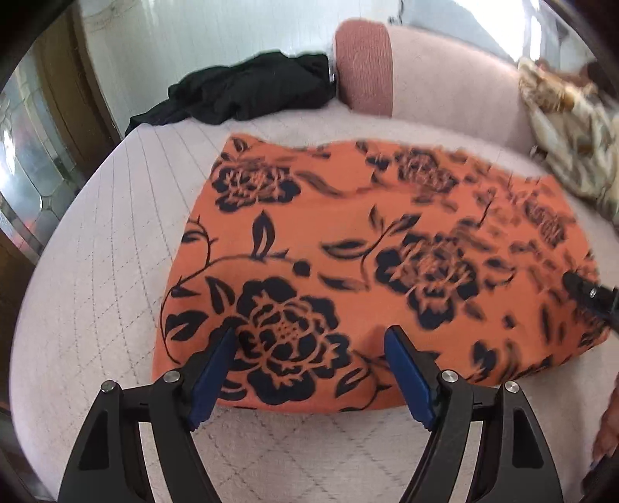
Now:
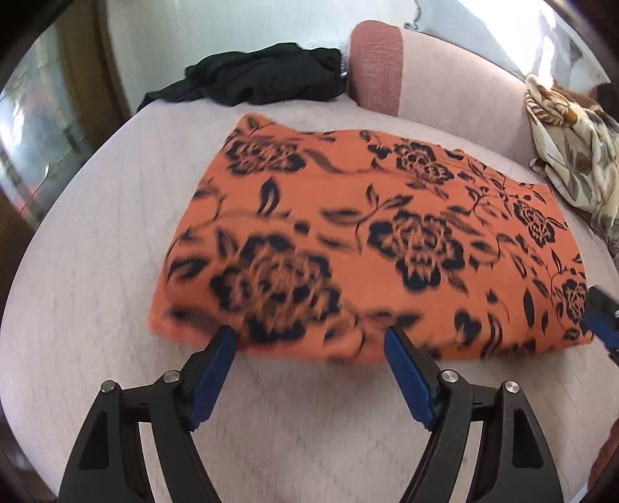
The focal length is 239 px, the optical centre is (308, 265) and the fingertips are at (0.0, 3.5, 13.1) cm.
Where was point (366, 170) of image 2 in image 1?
[366, 188]
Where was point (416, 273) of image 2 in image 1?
[429, 307]
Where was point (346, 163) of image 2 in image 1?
[344, 183]
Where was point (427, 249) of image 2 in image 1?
[440, 277]
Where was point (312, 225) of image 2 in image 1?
[312, 264]
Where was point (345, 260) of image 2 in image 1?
[352, 301]
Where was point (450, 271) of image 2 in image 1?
[466, 299]
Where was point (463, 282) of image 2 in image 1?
[479, 309]
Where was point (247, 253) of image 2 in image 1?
[244, 304]
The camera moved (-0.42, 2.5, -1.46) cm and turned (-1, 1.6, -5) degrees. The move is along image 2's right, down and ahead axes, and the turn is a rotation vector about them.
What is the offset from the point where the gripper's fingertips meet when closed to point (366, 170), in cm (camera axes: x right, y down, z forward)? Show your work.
In image 1: (366, 188)
Lens distortion: too large to triangulate
Depth by eye ≈ 20.5 cm
Right of the camera ≈ 5.4 cm
Down from the camera ≈ -8.9 cm
Offset = (right, down, depth) − fingertips = (5.4, -8.9, 20.5) − (0.0, 3.5, 13.1) = (5.4, -12.4, 7.4) cm
Would closing now pinch that exact spot? no
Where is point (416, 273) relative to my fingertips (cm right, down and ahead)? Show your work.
In image 1: (429, 307)
Lens distortion: too large to triangulate
Depth by eye ≈ 14.6 cm
Right of the camera ≈ 7.1 cm
Down from the camera ≈ 0.5 cm
Offset = (right, down, depth) − fingertips = (7.1, 0.5, 14.6) − (0.0, 3.5, 13.1) = (7.1, -3.0, 1.5) cm
Would closing now pinch that exact spot? no
